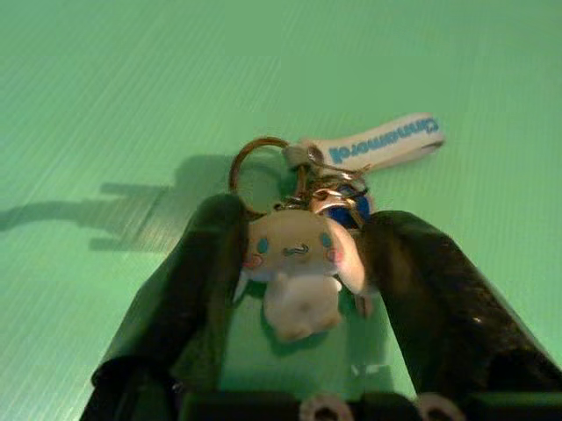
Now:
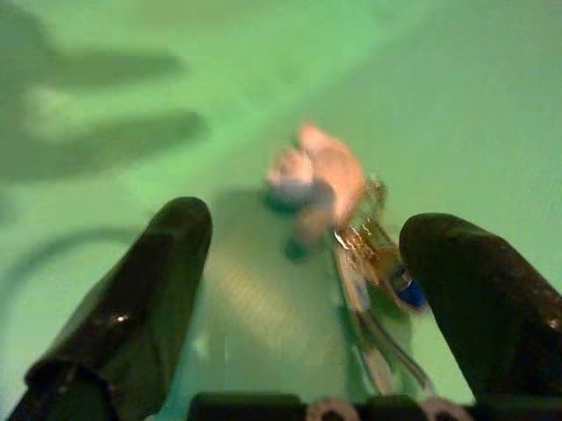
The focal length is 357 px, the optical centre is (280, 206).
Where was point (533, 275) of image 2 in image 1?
on the gripper
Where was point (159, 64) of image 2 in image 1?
out of view
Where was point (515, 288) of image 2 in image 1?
on the gripper
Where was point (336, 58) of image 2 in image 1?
out of view
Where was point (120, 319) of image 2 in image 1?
on the gripper
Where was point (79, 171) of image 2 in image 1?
out of view
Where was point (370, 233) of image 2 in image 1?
moved
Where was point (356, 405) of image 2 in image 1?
on the gripper
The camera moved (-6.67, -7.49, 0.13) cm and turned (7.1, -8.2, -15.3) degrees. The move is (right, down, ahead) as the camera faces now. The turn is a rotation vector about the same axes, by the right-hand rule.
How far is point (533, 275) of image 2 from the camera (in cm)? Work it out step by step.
Match in image 1: it moves with the camera, so can't triangulate
Depth ≈ 6.5 cm
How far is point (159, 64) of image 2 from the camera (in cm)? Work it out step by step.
Match in image 1: out of view, so can't triangulate
Depth ≈ 17.0 cm
